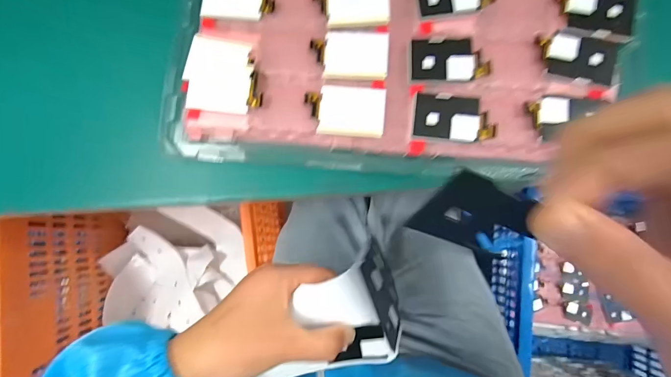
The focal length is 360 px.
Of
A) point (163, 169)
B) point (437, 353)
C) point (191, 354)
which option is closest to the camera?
point (191, 354)

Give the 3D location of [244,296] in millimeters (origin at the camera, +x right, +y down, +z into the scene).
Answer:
(-61, 73, 240)

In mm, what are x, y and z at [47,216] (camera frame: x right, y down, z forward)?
(-589, 58, 727)

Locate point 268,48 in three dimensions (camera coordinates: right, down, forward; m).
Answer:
(-0.052, -0.107, 0.273)

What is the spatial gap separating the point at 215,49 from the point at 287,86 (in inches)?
2.46

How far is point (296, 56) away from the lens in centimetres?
26.9

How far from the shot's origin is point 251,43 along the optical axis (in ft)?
0.90

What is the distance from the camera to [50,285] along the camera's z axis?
0.72 meters

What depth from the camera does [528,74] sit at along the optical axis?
0.859ft

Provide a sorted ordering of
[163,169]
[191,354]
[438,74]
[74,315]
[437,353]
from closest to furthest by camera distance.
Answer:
[191,354]
[438,74]
[437,353]
[74,315]
[163,169]

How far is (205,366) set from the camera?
219 mm

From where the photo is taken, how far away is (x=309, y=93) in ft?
0.86

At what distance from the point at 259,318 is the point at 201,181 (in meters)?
1.27

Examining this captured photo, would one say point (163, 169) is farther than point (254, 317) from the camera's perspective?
Yes

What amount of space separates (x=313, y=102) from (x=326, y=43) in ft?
0.16

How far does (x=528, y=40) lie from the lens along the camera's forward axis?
0.26 meters

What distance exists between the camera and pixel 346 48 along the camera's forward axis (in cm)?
26.9

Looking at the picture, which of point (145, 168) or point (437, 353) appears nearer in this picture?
point (437, 353)

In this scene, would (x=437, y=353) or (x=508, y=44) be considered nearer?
(x=508, y=44)

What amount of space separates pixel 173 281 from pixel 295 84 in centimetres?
75.6

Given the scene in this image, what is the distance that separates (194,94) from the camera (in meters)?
0.27

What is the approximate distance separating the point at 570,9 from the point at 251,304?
31.2 cm

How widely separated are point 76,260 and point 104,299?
114mm
